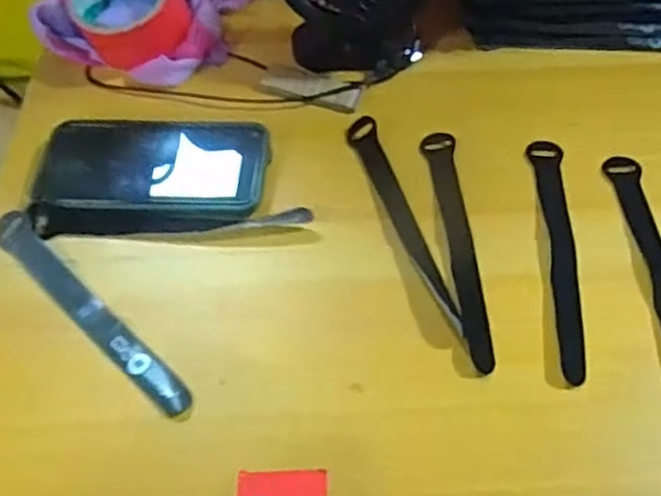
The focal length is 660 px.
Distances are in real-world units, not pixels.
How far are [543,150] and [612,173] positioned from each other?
0.05m

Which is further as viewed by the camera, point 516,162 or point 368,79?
point 368,79

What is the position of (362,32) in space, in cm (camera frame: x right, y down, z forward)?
(2.8, -18.1, 55.4)

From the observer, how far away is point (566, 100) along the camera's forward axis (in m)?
0.52

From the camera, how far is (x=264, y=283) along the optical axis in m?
0.45

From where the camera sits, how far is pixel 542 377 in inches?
15.33

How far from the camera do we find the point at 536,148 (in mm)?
497

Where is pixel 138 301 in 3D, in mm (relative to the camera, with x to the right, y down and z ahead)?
(-126, 35, 443)

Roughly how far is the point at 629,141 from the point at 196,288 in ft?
1.12

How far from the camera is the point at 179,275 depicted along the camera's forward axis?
1.475ft

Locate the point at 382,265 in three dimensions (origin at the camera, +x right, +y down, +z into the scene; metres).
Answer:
(0.035, 0.011, 0.442)

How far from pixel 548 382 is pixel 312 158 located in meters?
0.24

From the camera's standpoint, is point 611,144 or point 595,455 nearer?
point 595,455

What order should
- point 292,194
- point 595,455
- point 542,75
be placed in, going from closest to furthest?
point 595,455 < point 292,194 < point 542,75

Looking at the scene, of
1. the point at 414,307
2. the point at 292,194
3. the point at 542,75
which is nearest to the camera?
the point at 414,307

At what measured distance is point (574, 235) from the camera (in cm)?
44.8

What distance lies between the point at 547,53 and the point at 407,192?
0.671 feet

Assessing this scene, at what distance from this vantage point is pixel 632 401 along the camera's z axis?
0.38m

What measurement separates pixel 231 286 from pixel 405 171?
15.3 cm

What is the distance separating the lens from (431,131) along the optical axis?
20.04 inches

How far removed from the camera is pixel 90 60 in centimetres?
59.7

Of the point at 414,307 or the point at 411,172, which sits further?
the point at 411,172

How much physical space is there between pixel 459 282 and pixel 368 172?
11.5 centimetres
